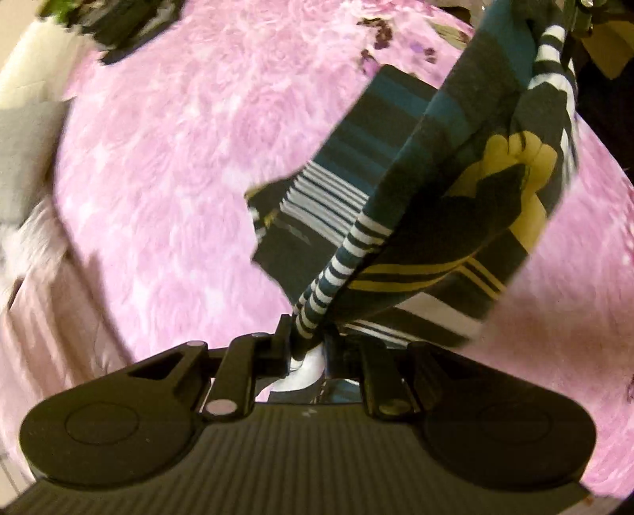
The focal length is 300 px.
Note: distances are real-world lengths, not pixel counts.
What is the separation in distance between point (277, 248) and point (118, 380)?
0.961 ft

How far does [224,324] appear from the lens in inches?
15.35

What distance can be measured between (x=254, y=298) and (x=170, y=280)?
15.7 centimetres

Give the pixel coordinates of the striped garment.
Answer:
(447, 190)

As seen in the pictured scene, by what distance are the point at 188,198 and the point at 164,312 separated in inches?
7.28

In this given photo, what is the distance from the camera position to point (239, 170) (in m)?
0.381

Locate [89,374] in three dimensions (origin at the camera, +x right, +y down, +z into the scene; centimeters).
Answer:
(-35.4, 17.2, 34.0)

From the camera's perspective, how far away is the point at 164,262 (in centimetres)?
42.7

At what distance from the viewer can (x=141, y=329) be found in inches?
17.60

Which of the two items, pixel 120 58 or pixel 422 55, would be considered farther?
pixel 120 58

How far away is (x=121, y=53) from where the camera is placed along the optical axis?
0.482 metres

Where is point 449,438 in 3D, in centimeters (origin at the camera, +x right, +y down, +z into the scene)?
(2.9, 3.7, 5.1)

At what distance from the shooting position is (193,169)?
409 millimetres

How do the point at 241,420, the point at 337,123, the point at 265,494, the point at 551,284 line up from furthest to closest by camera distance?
the point at 337,123 → the point at 551,284 → the point at 241,420 → the point at 265,494

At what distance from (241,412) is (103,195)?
2.058 feet

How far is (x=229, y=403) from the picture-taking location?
0.213ft

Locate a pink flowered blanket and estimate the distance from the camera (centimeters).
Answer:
(190,166), 41.1 centimeters

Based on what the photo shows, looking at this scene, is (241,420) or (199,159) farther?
(199,159)

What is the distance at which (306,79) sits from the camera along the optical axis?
35.1cm
